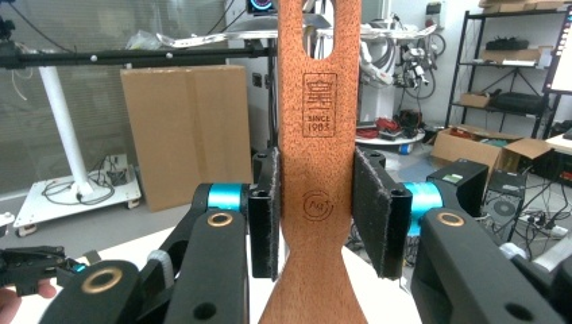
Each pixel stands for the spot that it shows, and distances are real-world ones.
dist the spot at (198, 30) to the spot at (176, 83)? A rough figure will do.
Answer:
3 feet
Give me the direct distance from the spot at (211, 146) to the spot at (87, 18). A rough figure will do.
Answer:
4 feet
So how far is the spot at (109, 72) from the spot at (157, 15)? A rough figure will do.
Answer:
2 feet
Which one is less deep in the scene, the spot at (198, 30) or the spot at (176, 83)?
Answer:
The spot at (176, 83)
Is the spot at (109, 72) more distant from the camera than 4 feet?
Answer:
Yep
When you look at this photo, can you tell me which of the two, the spot at (251, 131) or the spot at (211, 146), is positioned farther away from the camera that took it?
Answer:
The spot at (251, 131)
depth from camera for the spot at (87, 18)
A rough figure will do.
Answer:
7 feet
